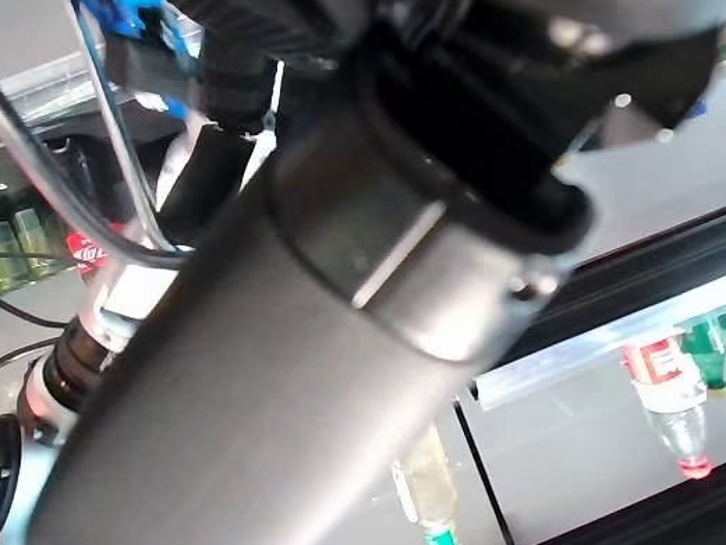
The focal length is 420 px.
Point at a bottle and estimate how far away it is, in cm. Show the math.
Position in the image: (424, 478)
Edge pixels: (401, 501), (453, 484)
Apparent size = sqrt((453 - 401)^2 + (501 - 484)^2) = 55 px
Real size: about 5.8 cm
Distance = focal length * real size / apparent size = 420 * 5.8 / 55 = 44.3 cm
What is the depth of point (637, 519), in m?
0.616
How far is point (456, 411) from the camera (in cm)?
66.2
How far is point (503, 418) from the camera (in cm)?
66.3
